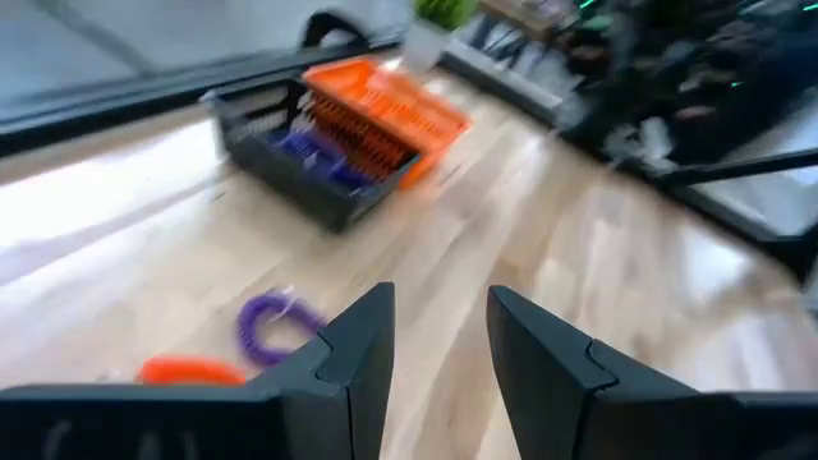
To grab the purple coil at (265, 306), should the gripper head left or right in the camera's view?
Left.
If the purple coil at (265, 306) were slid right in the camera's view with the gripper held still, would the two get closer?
Yes.
